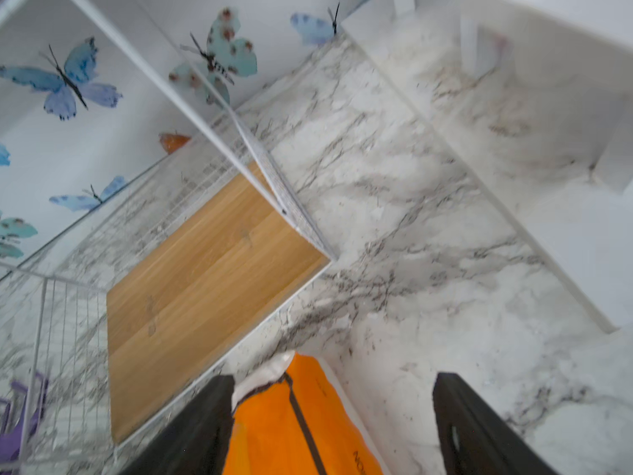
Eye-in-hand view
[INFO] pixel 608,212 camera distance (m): 0.192
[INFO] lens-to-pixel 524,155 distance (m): 0.233
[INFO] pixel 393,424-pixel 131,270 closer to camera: pixel 393,424
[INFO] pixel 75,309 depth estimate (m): 0.448
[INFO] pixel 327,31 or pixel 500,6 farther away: pixel 327,31
